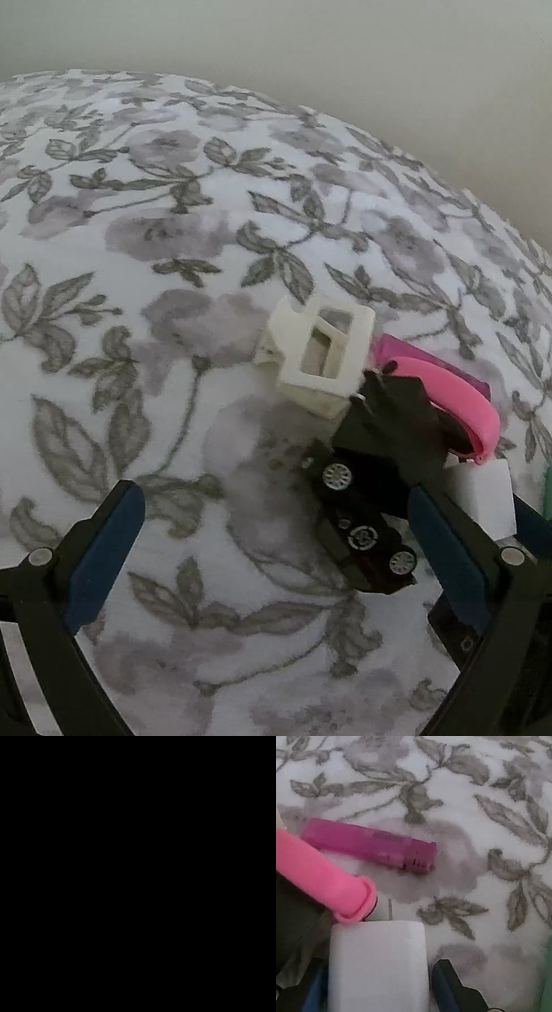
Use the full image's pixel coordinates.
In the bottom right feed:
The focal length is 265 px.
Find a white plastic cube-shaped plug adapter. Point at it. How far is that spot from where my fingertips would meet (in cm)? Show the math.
Where the fingertips would meet: pixel (379, 967), depth ≈ 12.9 cm
White plastic cube-shaped plug adapter: pixel (378, 970), depth ≈ 10.2 cm
Forward = object depth - fingertip depth = 10.2 - 12.9 = -2.7 cm
Right of the fingertips ≈ -0.1 cm
Down from the fingertips ≈ -0.6 cm
Distance = √(forward² + right² + down²) = √((-2.7)² + (-0.1)² + (-0.6)²) = 2.8 cm
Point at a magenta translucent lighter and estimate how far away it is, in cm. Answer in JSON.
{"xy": [371, 846], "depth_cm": 15.0}
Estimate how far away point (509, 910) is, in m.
0.136
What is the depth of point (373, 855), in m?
0.150
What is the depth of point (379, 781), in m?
0.182
